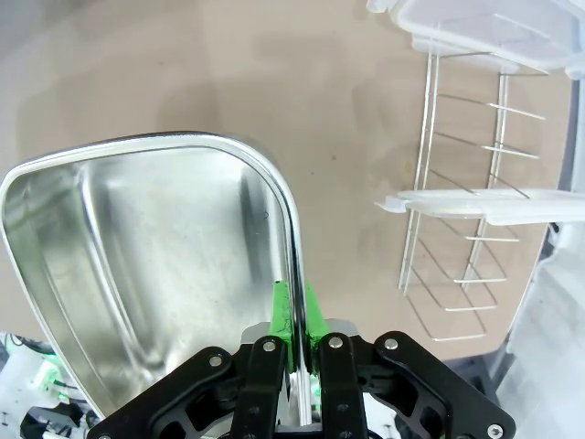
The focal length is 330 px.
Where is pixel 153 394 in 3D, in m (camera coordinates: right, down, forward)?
(-0.039, 0.047, 0.080)

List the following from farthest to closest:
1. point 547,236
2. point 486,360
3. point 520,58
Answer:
point 486,360 → point 547,236 → point 520,58

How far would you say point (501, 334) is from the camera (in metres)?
0.432

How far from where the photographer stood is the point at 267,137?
31.3cm

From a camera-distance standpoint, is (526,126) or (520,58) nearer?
(520,58)

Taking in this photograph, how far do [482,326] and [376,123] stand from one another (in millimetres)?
337

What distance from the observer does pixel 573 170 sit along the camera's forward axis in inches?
44.63

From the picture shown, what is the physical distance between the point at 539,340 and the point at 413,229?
5.103 ft

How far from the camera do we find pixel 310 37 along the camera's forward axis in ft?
0.900

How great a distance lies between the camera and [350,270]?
377 millimetres

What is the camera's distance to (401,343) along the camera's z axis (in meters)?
0.099

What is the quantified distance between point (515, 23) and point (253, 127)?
0.253 m

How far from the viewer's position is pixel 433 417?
0.080 metres

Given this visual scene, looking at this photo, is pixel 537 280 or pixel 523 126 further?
pixel 537 280

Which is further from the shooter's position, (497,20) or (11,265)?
(11,265)

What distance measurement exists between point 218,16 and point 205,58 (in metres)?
0.043

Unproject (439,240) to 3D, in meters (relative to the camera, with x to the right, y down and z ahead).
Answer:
(0.172, 0.016, 0.364)

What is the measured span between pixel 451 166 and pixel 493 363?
1956mm

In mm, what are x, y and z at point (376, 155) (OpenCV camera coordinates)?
(84, -71, 323)

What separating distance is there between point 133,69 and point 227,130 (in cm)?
11.7

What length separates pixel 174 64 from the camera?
280 millimetres

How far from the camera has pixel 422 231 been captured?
358mm

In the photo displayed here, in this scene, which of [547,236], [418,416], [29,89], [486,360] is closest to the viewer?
[418,416]
